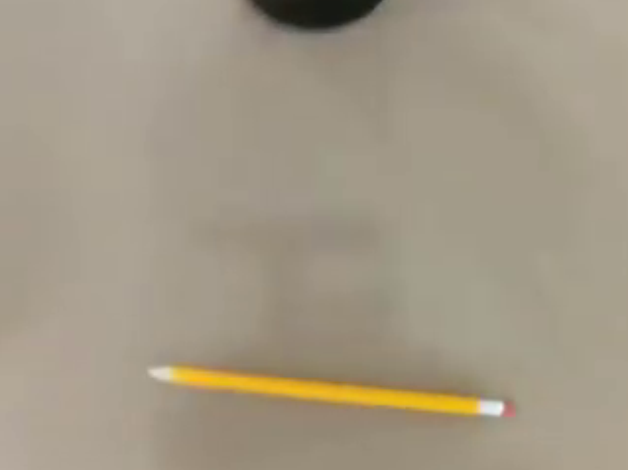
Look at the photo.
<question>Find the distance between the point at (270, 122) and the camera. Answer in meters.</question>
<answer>0.357 m</answer>
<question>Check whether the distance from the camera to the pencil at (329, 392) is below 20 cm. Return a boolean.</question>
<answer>false</answer>
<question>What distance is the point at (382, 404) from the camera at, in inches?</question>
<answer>13.4 in</answer>
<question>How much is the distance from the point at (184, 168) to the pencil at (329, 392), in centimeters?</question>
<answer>13.4 cm</answer>
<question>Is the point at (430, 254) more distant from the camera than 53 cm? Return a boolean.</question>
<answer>false</answer>
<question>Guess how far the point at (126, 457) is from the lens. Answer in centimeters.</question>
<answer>35.4 cm</answer>
